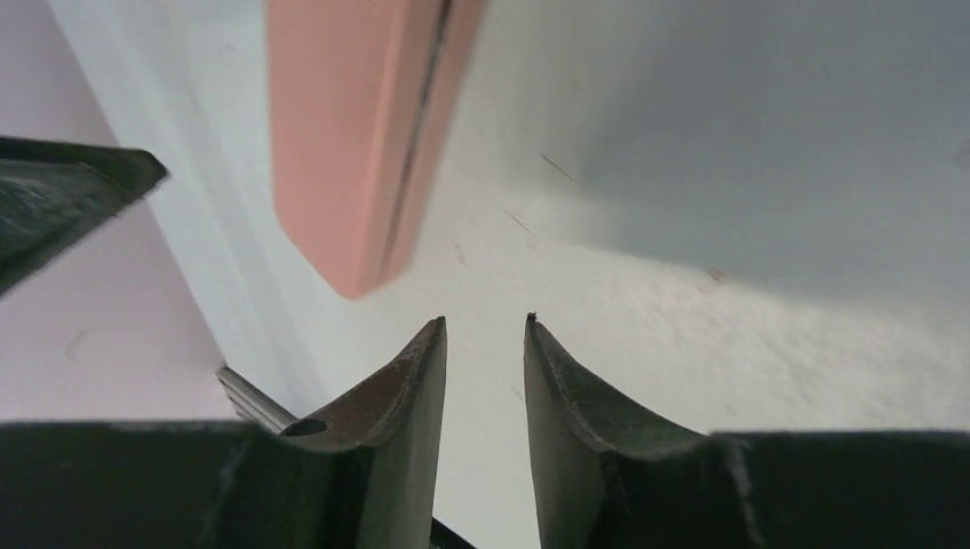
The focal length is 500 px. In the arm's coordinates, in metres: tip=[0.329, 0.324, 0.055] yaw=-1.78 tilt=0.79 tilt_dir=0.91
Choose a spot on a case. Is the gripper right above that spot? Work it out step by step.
Case: pixel (356, 127)
Spot straight below the gripper: (563, 274)
Gap right in the picture ≈ -0.064 m
Gap up in the picture ≈ 0.048 m
Picture right, in the arm's axes = (cos(yaw), sin(yaw)) = (cos(-1.78), sin(-1.78)) = (-0.208, -0.978)
Picture up, in the arm's axes = (-sin(yaw), cos(yaw)) = (0.978, -0.208)
Move = gap right × picture right + gap up × picture up = -0.064 × (-0.208, -0.978) + 0.048 × (0.978, -0.208) = (0.060, 0.053) m
New position = tip + move = (0.329, 0.324) + (0.060, 0.053) = (0.389, 0.377) m
Distance to move = √(0.060² + 0.053²) = 0.080 m
Lined up (within 0.02 m)? 0.080 ≥ 0.02, so no
